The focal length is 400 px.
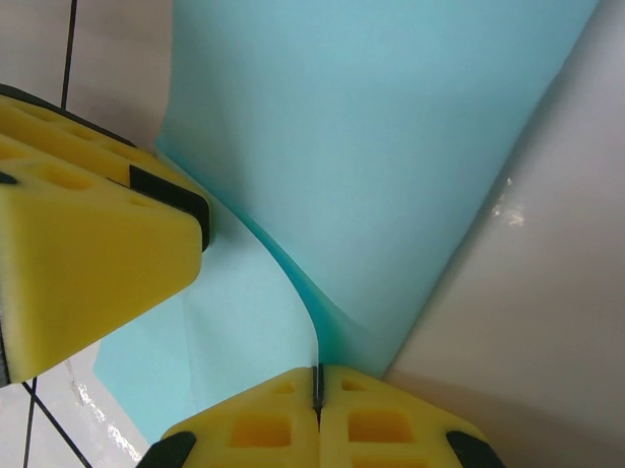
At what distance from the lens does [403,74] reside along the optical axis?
8.0cm

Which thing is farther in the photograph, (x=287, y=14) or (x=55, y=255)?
(x=287, y=14)

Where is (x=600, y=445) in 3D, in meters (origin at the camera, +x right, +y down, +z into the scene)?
(0.048, 0.035, 0.066)

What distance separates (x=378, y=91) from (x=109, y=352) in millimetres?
135

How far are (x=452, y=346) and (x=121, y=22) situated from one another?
13.8 centimetres

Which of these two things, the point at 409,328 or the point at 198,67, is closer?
the point at 409,328

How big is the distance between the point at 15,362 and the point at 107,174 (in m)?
0.048

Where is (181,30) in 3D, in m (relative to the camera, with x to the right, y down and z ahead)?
(-0.038, -0.058, 0.115)

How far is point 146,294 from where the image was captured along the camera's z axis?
8.4 centimetres

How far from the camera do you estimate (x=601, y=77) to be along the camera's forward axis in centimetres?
6.3

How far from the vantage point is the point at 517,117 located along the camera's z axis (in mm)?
70

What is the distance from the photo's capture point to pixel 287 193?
3.88 inches

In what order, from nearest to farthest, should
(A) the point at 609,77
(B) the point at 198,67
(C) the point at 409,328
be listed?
1. (A) the point at 609,77
2. (C) the point at 409,328
3. (B) the point at 198,67

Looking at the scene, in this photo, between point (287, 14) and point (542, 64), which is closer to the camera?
point (542, 64)

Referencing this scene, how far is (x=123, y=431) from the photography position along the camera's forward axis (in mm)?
149

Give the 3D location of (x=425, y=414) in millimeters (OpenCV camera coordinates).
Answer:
(19, 31, 67)

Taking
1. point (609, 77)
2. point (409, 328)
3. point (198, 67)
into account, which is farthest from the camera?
point (198, 67)

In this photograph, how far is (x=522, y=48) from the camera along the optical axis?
0.069m

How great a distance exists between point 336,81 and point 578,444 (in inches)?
3.28

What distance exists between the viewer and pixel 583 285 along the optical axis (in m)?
0.066

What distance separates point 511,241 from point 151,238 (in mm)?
69

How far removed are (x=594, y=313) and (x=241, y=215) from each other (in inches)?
3.14

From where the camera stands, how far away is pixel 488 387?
0.076 m
